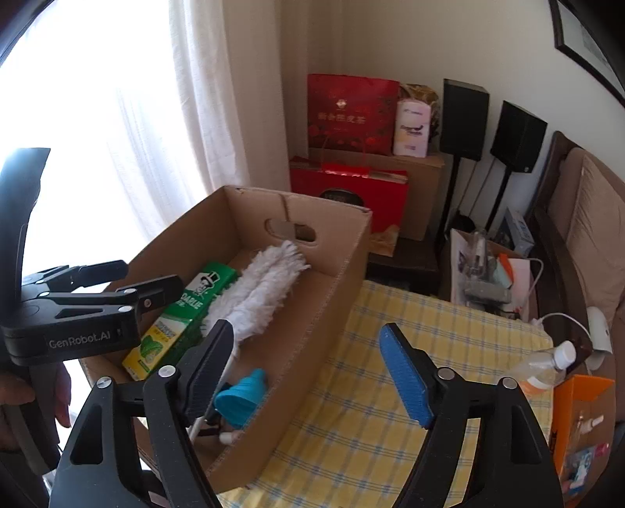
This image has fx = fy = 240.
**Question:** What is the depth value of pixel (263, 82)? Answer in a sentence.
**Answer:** It's 12.6 inches away.

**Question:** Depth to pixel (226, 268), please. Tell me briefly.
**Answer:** 14.7 inches, roughly.

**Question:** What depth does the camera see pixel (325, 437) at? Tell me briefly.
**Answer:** Maybe 8.9 inches.

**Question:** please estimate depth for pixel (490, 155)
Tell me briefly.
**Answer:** Around 26.2 inches.

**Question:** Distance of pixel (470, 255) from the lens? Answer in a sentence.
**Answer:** It's roughly 22.9 inches from the lens.

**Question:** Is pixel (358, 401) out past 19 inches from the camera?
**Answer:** No

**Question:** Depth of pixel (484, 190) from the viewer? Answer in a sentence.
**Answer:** The depth is 30.2 inches.

